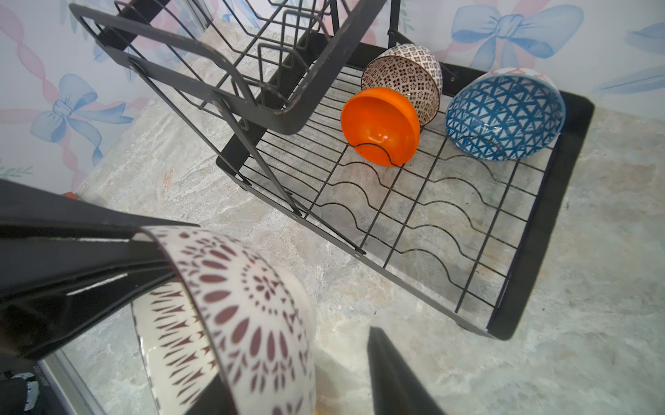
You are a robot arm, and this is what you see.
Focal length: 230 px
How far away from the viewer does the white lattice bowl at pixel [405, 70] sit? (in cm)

Somewhere near 28.4 centimetres.

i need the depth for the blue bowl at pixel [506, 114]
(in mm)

The camera is 311 millimetres from the blue bowl at pixel [506, 114].

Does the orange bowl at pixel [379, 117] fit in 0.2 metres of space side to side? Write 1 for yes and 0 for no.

1

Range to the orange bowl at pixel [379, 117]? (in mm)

Close to 329 millimetres.

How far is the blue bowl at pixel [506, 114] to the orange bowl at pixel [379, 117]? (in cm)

16.7 centimetres

